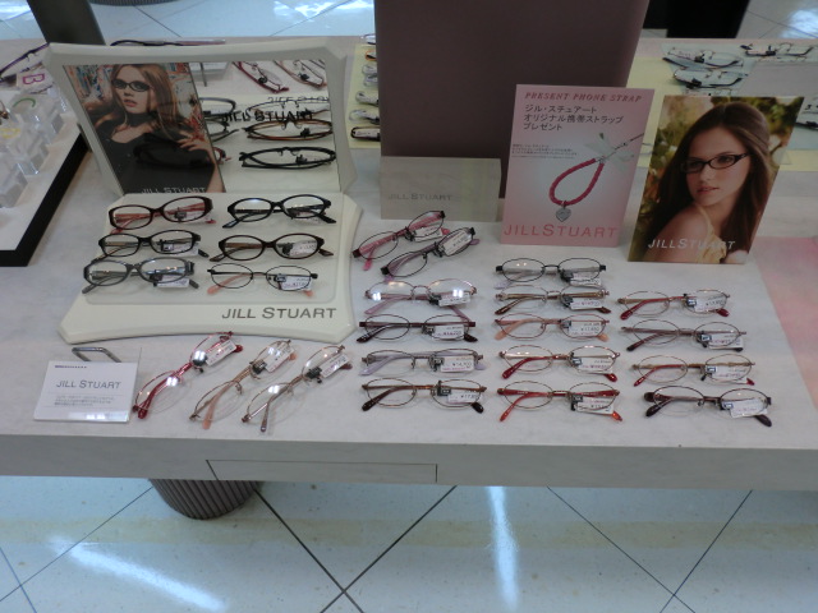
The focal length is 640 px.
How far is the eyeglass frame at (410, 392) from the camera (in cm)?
67.8
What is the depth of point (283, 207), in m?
0.838
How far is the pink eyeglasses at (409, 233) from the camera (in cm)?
81.3
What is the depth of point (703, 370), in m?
0.680
